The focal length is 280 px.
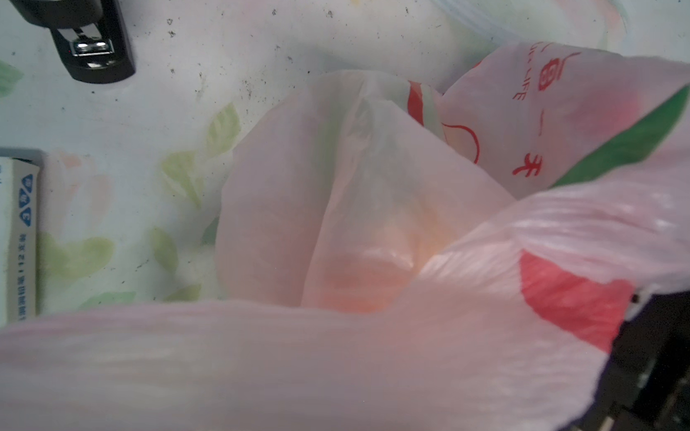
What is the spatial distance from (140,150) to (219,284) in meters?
0.079

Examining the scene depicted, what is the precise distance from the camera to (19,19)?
0.434 ft

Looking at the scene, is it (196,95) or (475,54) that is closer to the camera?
(196,95)

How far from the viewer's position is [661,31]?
1.104 ft

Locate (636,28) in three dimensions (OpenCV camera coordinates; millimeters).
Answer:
(308, -184, 319)

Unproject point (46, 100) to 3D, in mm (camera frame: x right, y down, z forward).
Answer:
(-145, -53, 134)

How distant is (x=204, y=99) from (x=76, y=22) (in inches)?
2.22

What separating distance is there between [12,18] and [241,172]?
121mm

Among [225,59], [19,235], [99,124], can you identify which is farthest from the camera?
[225,59]

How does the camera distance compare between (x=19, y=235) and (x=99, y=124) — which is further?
(x=99, y=124)

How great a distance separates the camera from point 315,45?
0.187 m

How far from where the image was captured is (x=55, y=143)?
0.133 metres

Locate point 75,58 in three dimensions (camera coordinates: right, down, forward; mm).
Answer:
(-128, -69, 131)

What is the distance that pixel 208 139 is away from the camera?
15.9 cm

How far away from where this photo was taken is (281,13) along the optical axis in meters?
0.180

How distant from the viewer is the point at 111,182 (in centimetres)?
14.1

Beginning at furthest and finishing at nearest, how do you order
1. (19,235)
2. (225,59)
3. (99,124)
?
(225,59), (99,124), (19,235)

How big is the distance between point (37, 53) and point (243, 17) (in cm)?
10.2

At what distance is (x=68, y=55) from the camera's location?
0.131 metres

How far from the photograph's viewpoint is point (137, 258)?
14.2 centimetres

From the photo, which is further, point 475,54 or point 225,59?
point 475,54

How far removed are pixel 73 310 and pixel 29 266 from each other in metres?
0.026

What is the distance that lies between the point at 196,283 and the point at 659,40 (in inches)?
20.27
